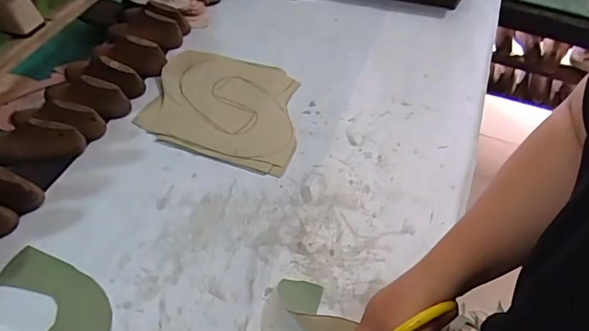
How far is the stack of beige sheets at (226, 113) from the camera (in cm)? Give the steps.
Edge pixels: (140, 111), (291, 159)
Real size ≈ 25.5 cm
Size in pixels = √((291 - 140)² + (159 - 111)²) = 158 px
Focal length ≈ 470 px
Distance = focal length × real size / size in pixels = 470 × 25.5 / 158 = 75.9 cm
